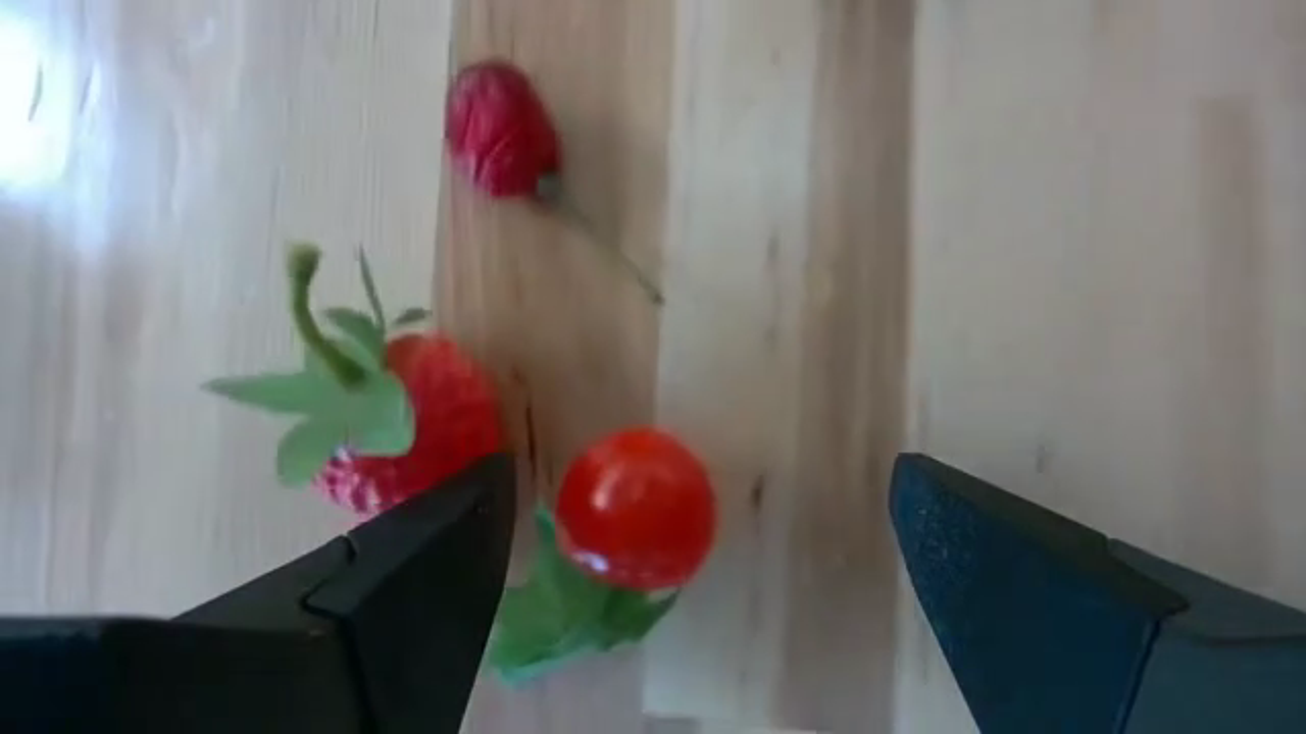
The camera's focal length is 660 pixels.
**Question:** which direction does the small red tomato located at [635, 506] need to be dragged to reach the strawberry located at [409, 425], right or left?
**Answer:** left

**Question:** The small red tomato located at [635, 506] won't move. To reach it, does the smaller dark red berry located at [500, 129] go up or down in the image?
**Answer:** down

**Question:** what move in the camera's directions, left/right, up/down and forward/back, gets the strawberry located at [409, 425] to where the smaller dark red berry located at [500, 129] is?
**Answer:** 0.012 m to the right, 0.049 m up, 0.009 m forward

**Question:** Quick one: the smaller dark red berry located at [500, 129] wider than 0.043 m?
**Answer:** no

